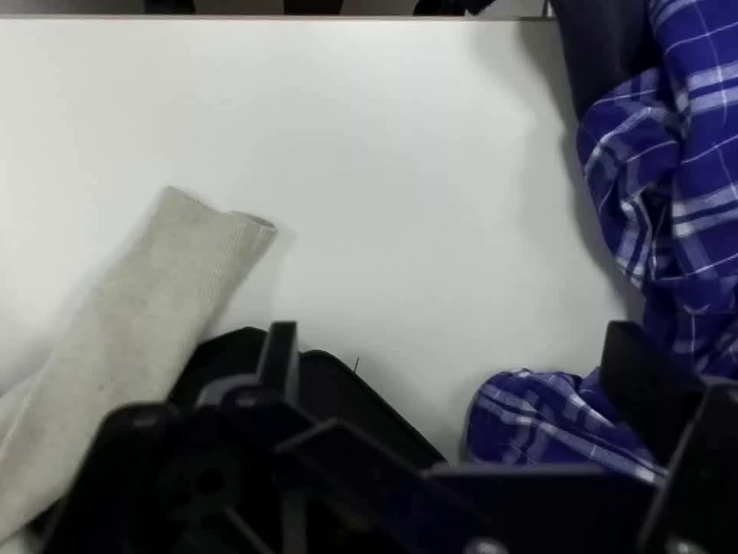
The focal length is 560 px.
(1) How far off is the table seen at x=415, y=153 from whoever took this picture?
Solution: 36.5 cm
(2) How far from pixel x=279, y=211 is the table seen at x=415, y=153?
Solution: 9.5 cm
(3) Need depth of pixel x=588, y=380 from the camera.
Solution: 38.2 cm
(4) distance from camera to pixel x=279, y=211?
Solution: 36.0 cm
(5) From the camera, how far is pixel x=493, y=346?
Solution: 40.4 cm
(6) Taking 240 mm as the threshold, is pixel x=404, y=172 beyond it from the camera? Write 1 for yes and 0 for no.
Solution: 1
